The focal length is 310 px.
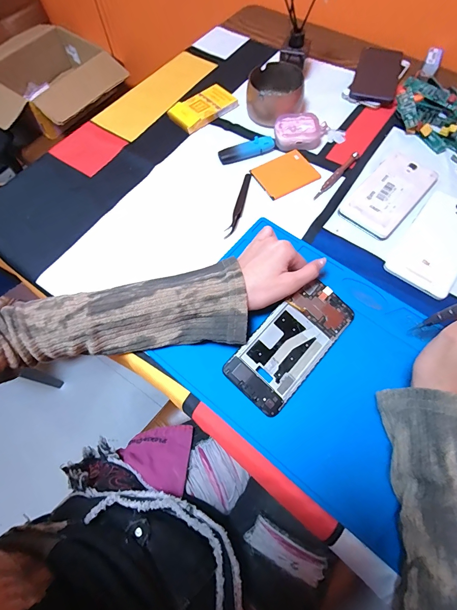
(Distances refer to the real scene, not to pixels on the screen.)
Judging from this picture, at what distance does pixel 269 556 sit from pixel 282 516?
45mm

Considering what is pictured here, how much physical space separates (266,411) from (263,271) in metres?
0.14

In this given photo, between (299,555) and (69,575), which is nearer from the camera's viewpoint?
(69,575)

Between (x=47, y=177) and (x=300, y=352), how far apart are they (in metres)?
0.44

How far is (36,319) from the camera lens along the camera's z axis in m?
0.31

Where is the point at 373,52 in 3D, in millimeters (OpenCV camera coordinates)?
(253, -440, 545)

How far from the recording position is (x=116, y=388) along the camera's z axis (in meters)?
1.16

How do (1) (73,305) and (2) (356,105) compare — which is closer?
(1) (73,305)

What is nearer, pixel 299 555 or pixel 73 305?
pixel 73 305

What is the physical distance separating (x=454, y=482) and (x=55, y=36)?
142.5 centimetres

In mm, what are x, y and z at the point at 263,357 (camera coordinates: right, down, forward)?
(37, 55, 329)

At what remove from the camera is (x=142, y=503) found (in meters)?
0.38

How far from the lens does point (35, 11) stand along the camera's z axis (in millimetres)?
1012

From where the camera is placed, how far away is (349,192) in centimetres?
42.6

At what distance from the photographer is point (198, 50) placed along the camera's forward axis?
0.58 meters

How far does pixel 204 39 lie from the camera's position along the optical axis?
607 millimetres

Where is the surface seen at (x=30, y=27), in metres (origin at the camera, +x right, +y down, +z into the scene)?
(-0.648, -0.907, 1.021)

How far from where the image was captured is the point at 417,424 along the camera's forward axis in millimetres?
263

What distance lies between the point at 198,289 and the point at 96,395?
3.303ft

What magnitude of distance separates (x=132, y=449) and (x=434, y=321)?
0.44 metres

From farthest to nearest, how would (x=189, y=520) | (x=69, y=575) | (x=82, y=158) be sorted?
(x=82, y=158), (x=189, y=520), (x=69, y=575)

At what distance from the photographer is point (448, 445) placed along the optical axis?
247 millimetres

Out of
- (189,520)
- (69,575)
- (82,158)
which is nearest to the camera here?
(69,575)
